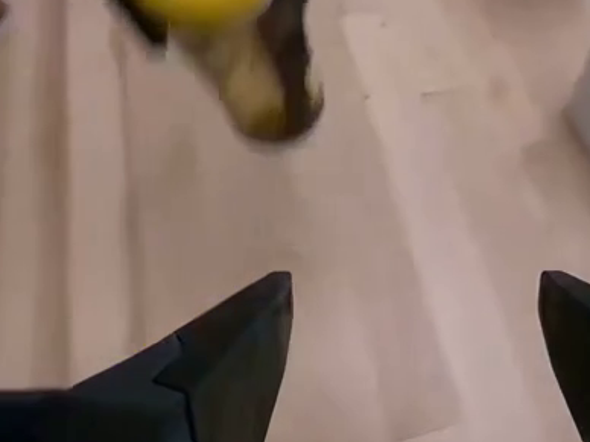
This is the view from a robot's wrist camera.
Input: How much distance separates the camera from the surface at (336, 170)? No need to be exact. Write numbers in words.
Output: Thirty-eight centimetres.
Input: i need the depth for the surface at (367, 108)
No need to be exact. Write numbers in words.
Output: Forty centimetres.
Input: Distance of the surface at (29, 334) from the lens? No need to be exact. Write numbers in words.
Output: Thirty-five centimetres.
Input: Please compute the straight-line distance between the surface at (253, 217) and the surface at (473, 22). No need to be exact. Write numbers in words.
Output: Twenty-seven centimetres.
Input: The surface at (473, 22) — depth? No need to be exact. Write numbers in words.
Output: Forty-three centimetres.
